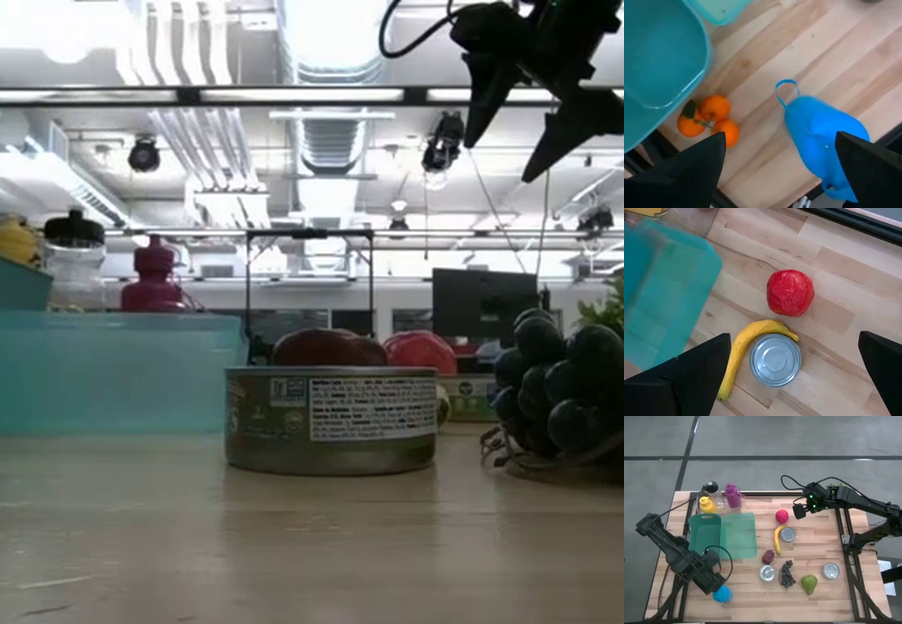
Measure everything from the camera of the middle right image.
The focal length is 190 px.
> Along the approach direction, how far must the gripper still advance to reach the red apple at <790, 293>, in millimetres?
173 millimetres
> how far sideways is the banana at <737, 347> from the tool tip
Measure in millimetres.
86 millimetres left
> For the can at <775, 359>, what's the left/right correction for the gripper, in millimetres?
20 millimetres left
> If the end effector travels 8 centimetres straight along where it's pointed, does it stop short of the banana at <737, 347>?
yes
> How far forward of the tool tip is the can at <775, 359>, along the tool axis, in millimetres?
168 millimetres
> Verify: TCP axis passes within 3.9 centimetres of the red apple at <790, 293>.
yes
